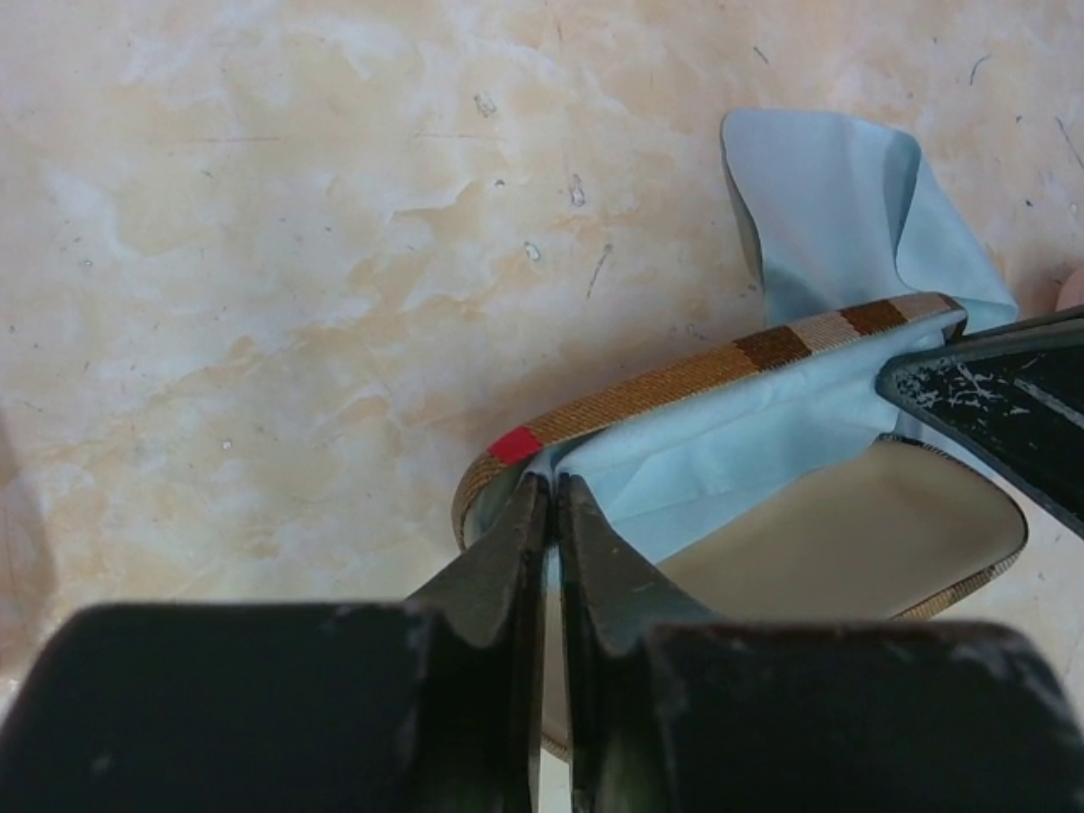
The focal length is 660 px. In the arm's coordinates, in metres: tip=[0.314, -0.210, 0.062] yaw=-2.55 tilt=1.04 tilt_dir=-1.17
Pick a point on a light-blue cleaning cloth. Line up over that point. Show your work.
Light-blue cleaning cloth: at (840, 199)
Where the gripper would land: (509, 494)
Gap right in the picture ≈ 0.120 m
Gap up in the picture ≈ 0.105 m
Picture right, in the arm's axes = (cos(yaw), sin(yaw)) = (cos(-2.55), sin(-2.55)) = (-0.830, -0.558)
Picture up, in the arm's axes = (-sin(yaw), cos(yaw)) = (0.558, -0.830)
Move = gap right × picture right + gap up × picture up = 0.120 × (-0.830, -0.558) + 0.105 × (0.558, -0.830) = (-0.041, -0.154) m
Goal = tip + move = (0.314, -0.210) + (-0.041, -0.154) = (0.273, -0.364) m
Length of the move = √((-0.041)² + (-0.154)²) = 0.159 m
Lined up to begin with (within 0.02 m)? 0.159 ≥ 0.02, so no
